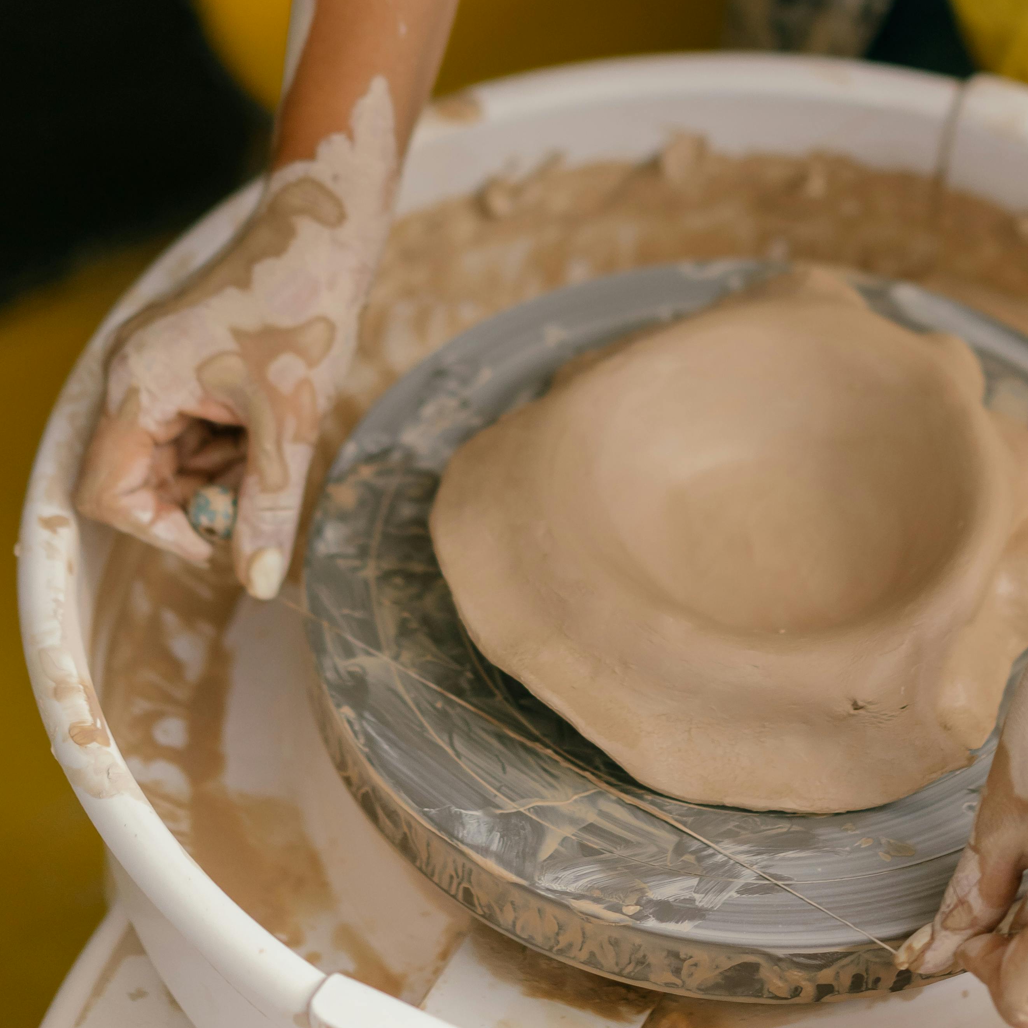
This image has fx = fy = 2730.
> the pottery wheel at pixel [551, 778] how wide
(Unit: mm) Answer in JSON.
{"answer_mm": 274}
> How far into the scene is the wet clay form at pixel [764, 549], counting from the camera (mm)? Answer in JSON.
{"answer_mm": 1069}
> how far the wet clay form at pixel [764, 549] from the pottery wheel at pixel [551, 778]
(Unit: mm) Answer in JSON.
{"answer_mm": 140}
